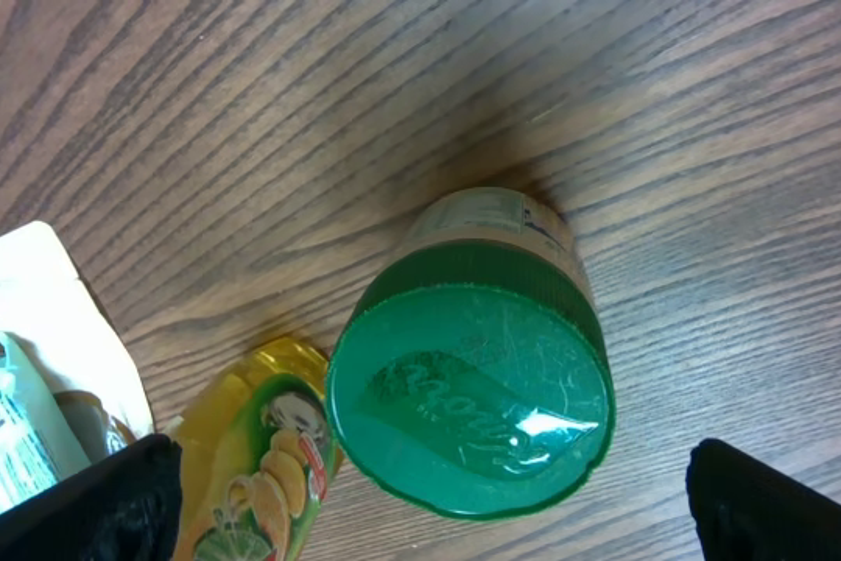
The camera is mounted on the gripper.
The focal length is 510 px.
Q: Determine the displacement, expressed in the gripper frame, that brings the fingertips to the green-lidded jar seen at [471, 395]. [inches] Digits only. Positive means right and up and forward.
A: +0.2, +0.0, +0.8
